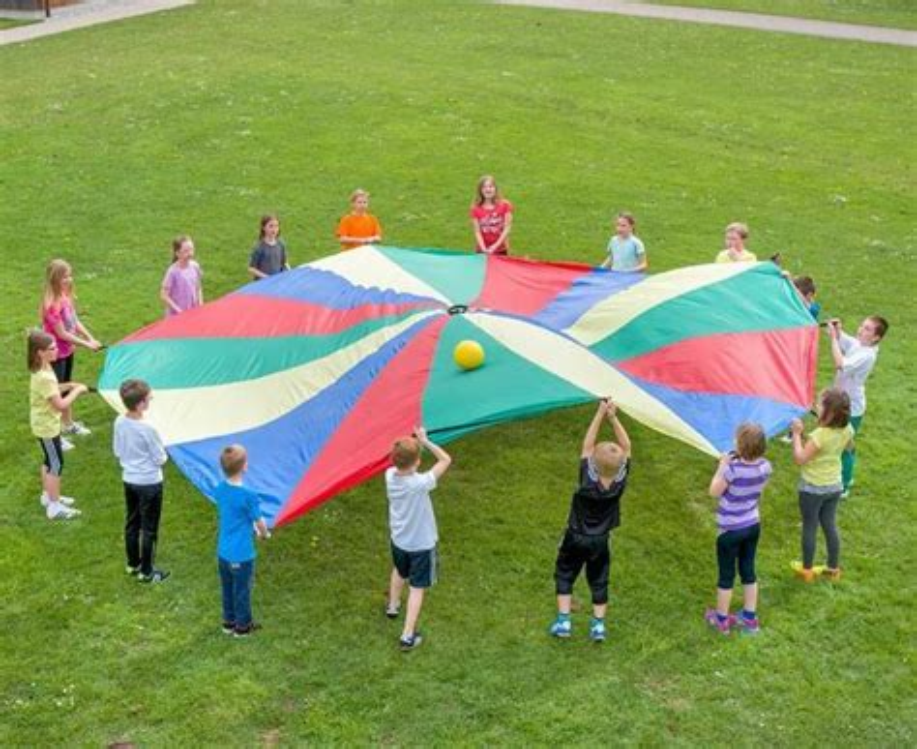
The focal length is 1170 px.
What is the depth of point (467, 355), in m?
7.914
